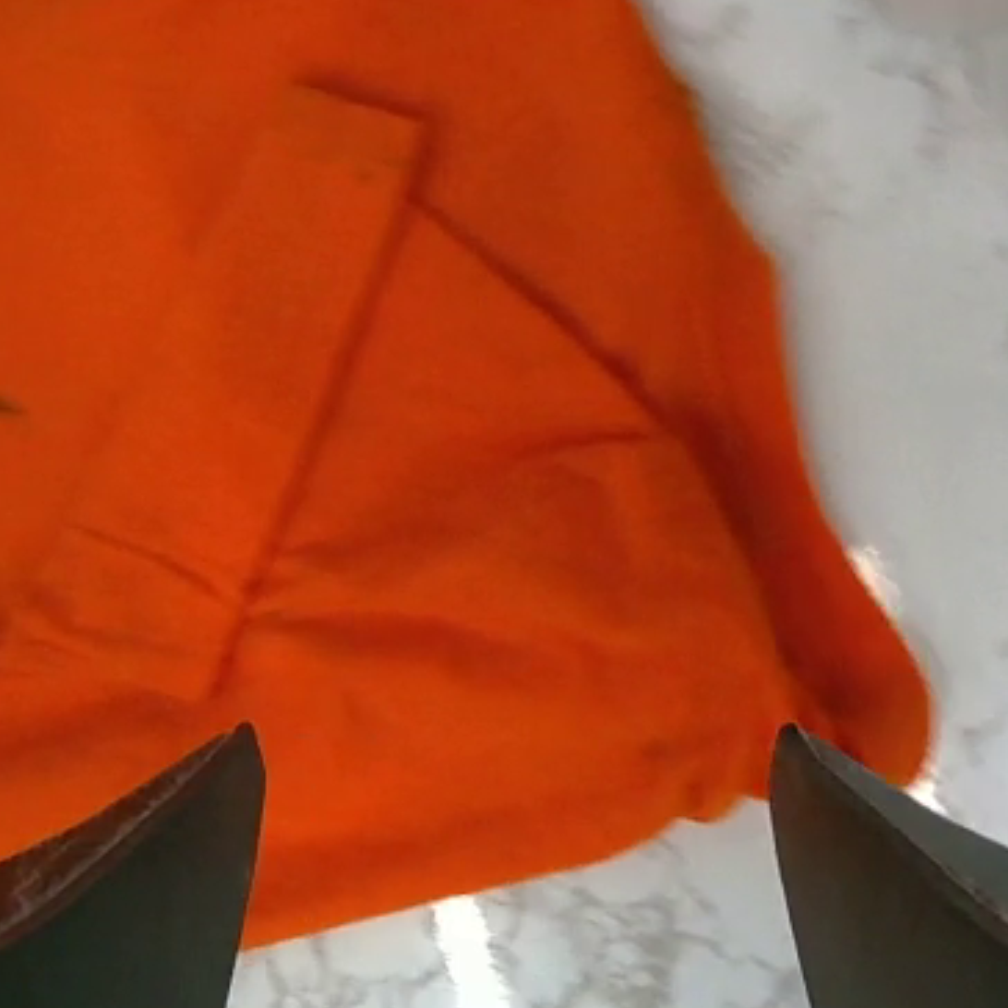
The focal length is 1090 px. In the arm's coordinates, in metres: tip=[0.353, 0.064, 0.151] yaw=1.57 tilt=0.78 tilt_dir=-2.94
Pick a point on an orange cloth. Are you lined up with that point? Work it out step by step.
Orange cloth: at (178, 342)
Where the gripper would land if lowered vertically: (616, 636)
Gap right in the picture ≈ -0.117 m
Gap up in the picture ≈ 0.078 m
Picture right, in the arm's axes = (cos(yaw), sin(yaw)) = (cos(1.57), sin(1.57)) = (0.001, 1.000)
Picture up, in the arm's axes = (-sin(yaw), cos(yaw)) = (-1.000, 0.001)
Move = gap right × picture right + gap up × picture up = -0.117 × (0.001, 1.000) + 0.078 × (-1.000, 0.001) = (-0.078, -0.117) m
New position = tip + move = (0.353, 0.064) + (-0.078, -0.117) = (0.275, -0.053) m
Length of the move = √((-0.078)² + (-0.117)²) = 0.141 m
Lined up (within 0.02 m)? 0.141 ≥ 0.02, so no
